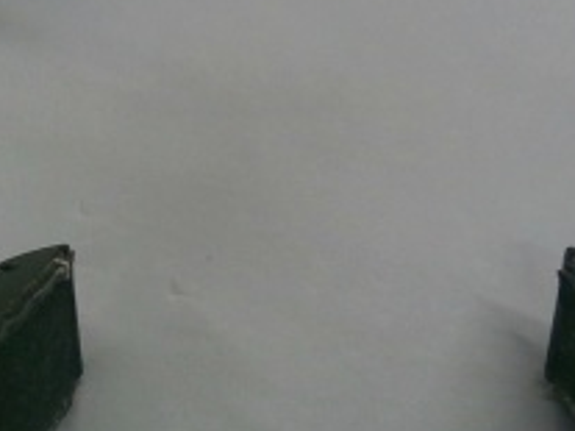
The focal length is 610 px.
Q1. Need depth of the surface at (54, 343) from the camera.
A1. 8.1 cm

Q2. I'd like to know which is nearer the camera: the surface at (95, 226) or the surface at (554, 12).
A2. the surface at (95, 226)

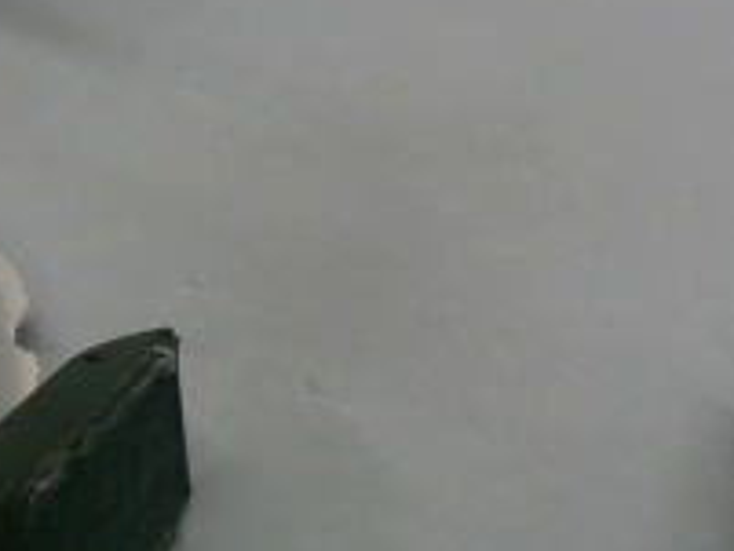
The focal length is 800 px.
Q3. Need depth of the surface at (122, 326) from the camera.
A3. 12.6 cm

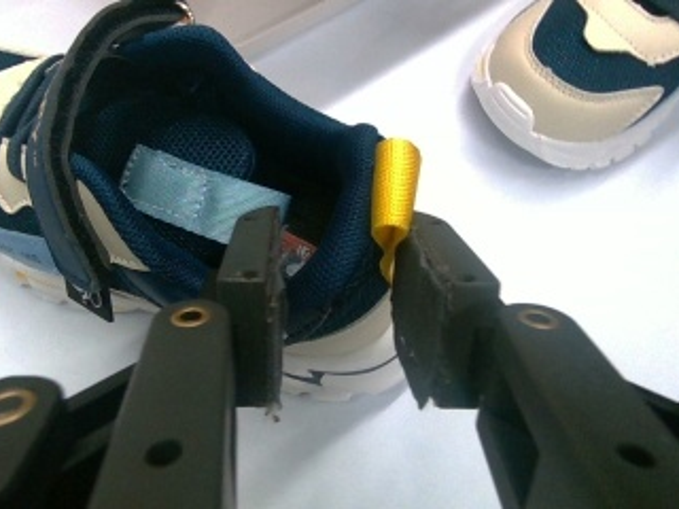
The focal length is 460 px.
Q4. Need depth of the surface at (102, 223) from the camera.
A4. 11.0 cm

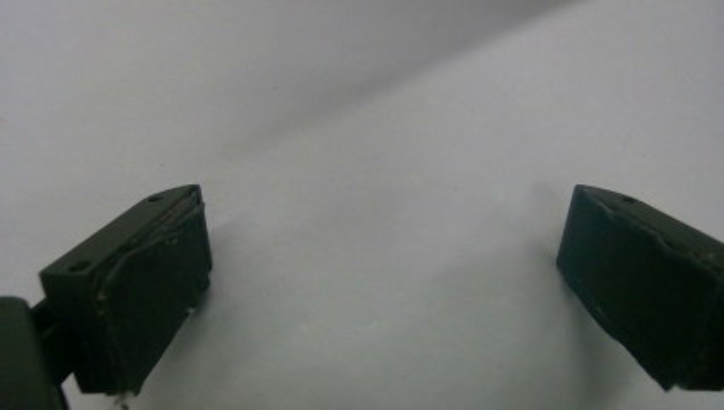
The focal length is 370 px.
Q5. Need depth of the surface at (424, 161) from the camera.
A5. 11.4 cm

